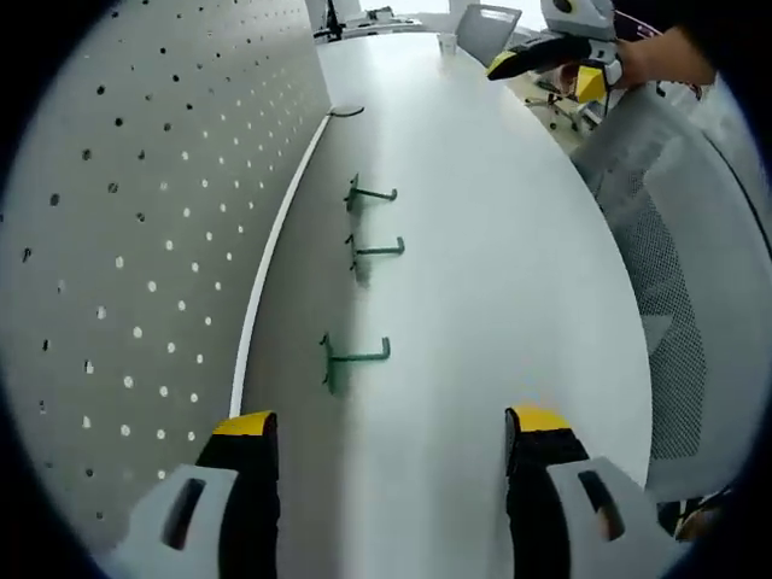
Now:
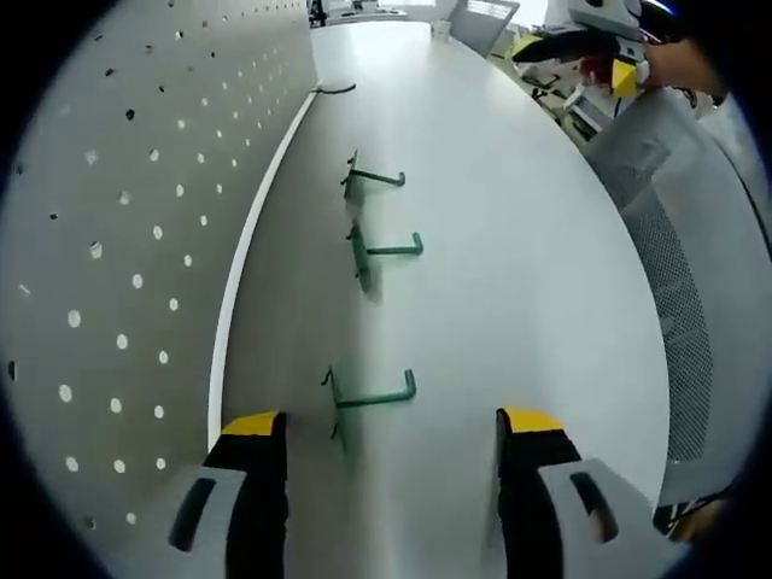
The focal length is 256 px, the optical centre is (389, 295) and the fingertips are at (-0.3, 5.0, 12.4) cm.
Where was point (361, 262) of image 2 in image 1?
[353, 259]
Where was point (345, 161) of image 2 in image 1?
[348, 181]
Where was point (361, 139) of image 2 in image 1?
[364, 161]
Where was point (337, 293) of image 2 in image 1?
[335, 281]
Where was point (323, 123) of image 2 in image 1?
[334, 147]
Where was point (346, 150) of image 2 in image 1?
[351, 172]
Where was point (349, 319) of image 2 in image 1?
[344, 299]
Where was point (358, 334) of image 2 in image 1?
[350, 311]
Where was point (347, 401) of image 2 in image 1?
[337, 357]
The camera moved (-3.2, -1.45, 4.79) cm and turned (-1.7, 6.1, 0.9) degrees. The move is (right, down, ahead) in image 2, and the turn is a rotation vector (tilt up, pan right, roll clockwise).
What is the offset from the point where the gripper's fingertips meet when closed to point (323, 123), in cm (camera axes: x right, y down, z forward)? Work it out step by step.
Match in image 1: (334, 147)
Lens distortion: too large to triangulate
Depth by eye ~ 22.7 cm
Right of the camera ~ -7.2 cm
Down from the camera ~ -18.8 cm
Offset = (right, down, depth) - fingertips = (-7.2, -18.8, 22.7) - (-0.3, 5.0, 12.4) = (-6.9, -23.8, 10.3) cm
Would the fingertips close on that exact spot? no
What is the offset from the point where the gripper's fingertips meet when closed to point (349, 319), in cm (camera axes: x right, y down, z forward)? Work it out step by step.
Match in image 1: (344, 299)
Lens distortion: small
Corrected for the turn = (344, 299) rotated by (1.7, -6.1, -0.9) degrees = (315, 292)
Disparity in x = 315 - 349 = -34 px
Pixels from centre = 315 - 389 = -74 px
Depth = (focal length * move right - pixels from centre * move ahead) / disparity = (256 * (-3.2) - (-74) * 4.79) / (-34) = (-819.2 - (-354.46)) / (-34) = -464.74 / (-34) = 13.7 cm
Right of the camera = (x - centre x) * depth / focal length = (349 - 389) * 13.7 / 256 = -2.1 cm
Down from the camera = (y - centre y) * depth / focal length = (319 - 295) * 13.7 / 256 = 1.3 cm
Offset = (right, down, depth) - fingertips = (-2.1, 1.3, 13.7) - (-0.3, 5.0, 12.4) = (-1.8, -3.7, 1.3) cm
Would the fingertips close on that exact spot? no
